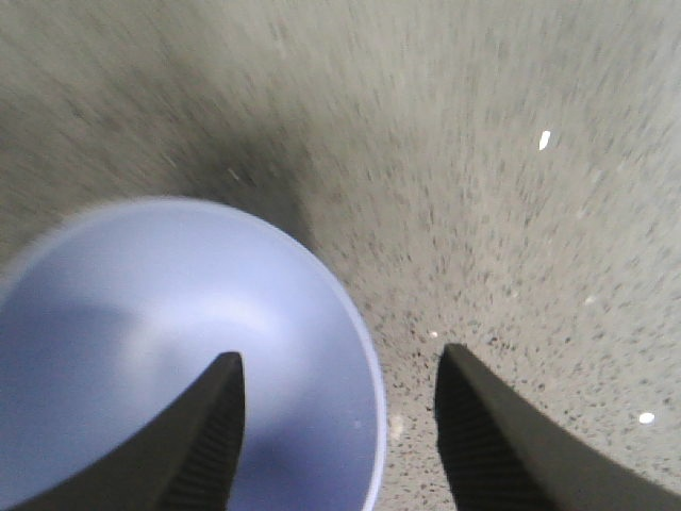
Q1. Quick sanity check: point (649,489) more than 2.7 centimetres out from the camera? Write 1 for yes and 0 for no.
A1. 1

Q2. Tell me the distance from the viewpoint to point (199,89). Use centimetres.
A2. 27.2 centimetres

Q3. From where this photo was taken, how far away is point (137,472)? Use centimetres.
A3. 7.0 centimetres

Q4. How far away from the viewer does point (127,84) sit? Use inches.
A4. 10.8 inches

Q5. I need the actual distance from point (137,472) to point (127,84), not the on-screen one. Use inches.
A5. 9.8 inches

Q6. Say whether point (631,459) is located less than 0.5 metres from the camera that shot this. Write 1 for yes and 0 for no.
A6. 1

